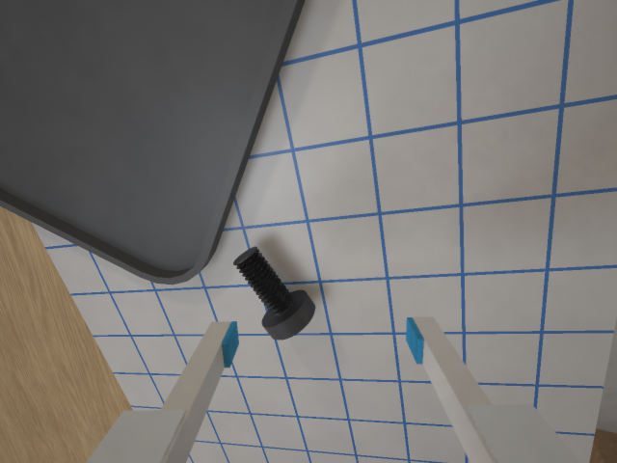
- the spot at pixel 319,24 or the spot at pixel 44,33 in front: the spot at pixel 319,24
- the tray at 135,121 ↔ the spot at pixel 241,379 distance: 23.0 cm
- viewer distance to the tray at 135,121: 21.8 cm
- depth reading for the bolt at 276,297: 22.5 cm
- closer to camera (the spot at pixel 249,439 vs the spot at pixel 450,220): the spot at pixel 450,220
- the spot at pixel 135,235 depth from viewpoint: 25.7 cm
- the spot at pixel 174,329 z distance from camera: 29.5 cm
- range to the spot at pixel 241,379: 30.4 cm
